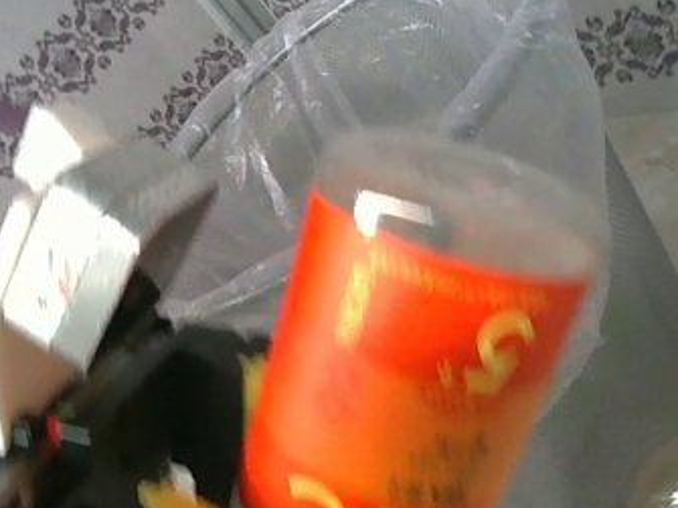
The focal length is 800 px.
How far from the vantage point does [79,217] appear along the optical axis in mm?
156

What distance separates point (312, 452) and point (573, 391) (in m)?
0.277

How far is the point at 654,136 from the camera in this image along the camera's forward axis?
699 mm

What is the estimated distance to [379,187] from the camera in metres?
0.148

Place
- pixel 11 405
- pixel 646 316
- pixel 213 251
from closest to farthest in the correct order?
pixel 11 405 → pixel 646 316 → pixel 213 251

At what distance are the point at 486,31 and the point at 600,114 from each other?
12.8 cm

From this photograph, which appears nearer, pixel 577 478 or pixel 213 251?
pixel 577 478

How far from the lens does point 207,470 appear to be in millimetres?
235

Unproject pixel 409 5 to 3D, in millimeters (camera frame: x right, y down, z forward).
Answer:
(40, -147, 492)

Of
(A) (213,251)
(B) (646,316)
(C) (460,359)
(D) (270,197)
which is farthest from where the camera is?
(D) (270,197)

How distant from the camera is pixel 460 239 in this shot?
0.472 ft

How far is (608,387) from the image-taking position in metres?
0.416

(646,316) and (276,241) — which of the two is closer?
(646,316)

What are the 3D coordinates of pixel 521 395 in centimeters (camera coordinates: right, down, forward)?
(3.4, 2.7, 15.5)

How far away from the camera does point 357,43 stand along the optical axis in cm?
52.1

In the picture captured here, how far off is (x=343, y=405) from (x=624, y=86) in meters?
0.633

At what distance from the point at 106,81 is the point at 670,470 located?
640 mm

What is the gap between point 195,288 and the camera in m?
0.458

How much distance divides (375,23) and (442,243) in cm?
39.5

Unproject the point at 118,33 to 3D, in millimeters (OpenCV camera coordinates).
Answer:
(-233, -232, 826)

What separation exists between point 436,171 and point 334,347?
0.127 feet

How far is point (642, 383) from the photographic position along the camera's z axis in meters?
0.431

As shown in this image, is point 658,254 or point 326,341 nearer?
point 326,341
